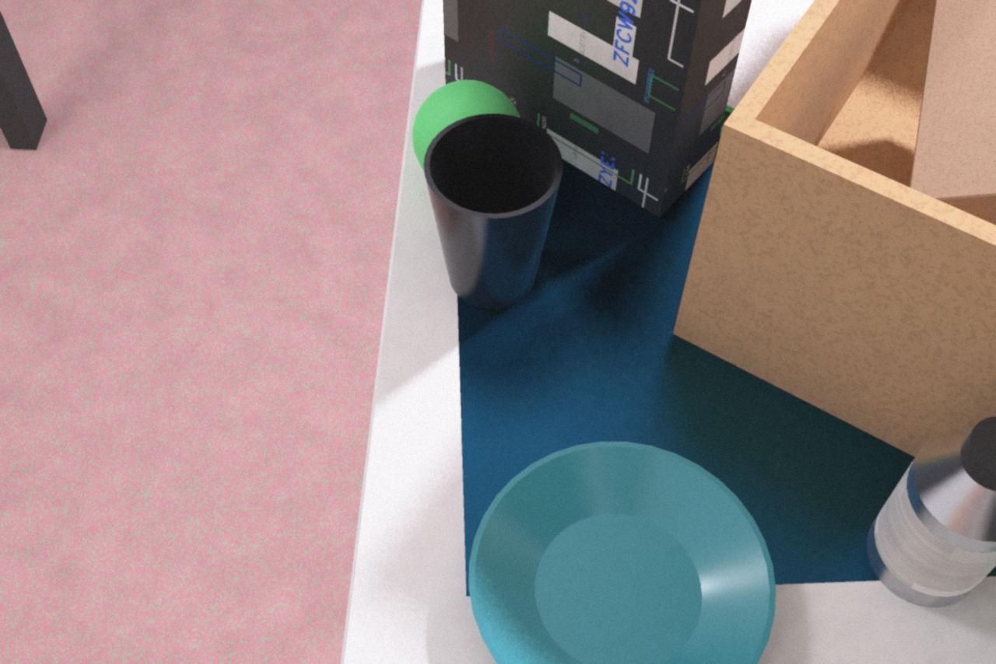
the plate at (620, 564) depth value: 23.3 inches.
range to the cup at (492, 183): 26.5 inches.
more distant: point (762, 50) or point (817, 593): Point (762, 50).
